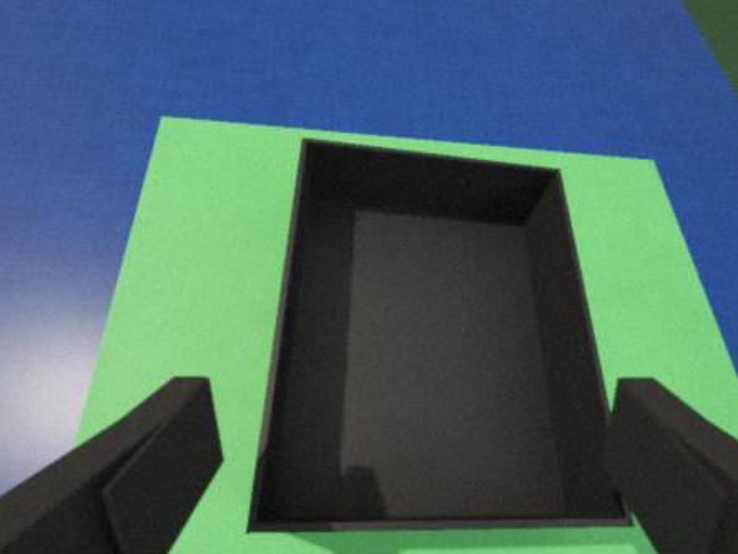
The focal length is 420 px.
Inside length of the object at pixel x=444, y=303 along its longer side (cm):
14 cm
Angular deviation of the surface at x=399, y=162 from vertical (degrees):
1 degree
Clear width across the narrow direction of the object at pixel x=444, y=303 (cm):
11 cm
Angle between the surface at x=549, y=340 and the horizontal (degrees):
89 degrees
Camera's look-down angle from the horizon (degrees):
62 degrees
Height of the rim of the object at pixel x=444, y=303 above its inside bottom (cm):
4 cm
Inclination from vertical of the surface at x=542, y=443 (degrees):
90 degrees
